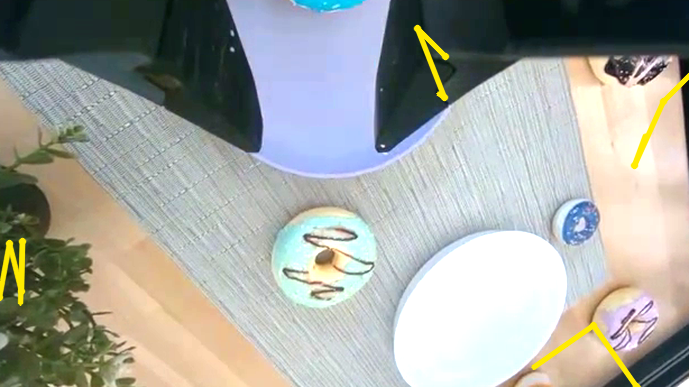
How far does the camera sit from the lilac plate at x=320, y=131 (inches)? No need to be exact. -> approximately 11 in
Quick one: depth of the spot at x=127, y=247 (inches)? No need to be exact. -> approximately 10 in
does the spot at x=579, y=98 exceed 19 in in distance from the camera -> no
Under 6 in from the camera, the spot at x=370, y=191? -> no
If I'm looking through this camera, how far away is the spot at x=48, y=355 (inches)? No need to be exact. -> approximately 5 in
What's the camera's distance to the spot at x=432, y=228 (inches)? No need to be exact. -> approximately 13 in
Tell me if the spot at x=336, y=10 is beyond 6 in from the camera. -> yes
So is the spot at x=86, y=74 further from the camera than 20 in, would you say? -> no
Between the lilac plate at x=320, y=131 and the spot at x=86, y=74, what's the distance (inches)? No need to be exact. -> approximately 6 in
